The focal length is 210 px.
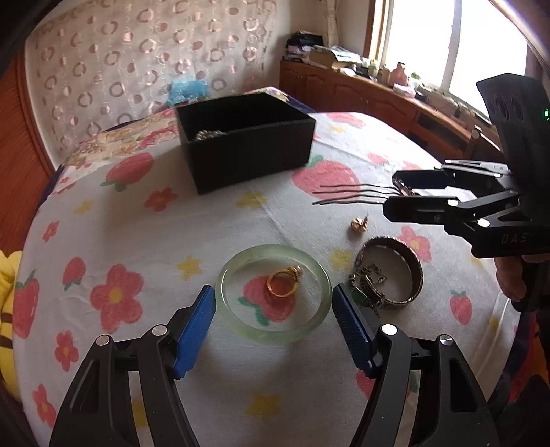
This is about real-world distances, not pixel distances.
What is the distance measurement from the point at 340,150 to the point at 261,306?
226 mm

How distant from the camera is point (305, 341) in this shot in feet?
0.379

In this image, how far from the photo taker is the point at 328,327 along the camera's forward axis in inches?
4.76

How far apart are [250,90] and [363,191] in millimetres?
2078

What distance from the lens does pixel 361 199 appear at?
198mm

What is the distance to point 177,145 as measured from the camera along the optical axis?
25.1 cm

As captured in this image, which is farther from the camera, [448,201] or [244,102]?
[244,102]

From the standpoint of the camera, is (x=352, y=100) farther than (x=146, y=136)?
Yes

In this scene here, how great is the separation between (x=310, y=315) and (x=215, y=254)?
0.079m

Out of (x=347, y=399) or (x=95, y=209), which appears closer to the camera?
(x=347, y=399)

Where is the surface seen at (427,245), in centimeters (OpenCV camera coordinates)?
(14.9, 1.1, 16.7)

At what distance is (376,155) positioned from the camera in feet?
0.863

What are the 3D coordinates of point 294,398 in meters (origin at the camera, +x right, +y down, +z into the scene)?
(0.011, 0.093, 0.093)

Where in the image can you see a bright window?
(447, 45)

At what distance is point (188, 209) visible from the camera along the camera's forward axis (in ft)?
0.579

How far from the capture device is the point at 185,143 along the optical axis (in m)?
0.163

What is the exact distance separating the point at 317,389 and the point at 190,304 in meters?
0.095

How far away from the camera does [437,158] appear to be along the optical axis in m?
0.897
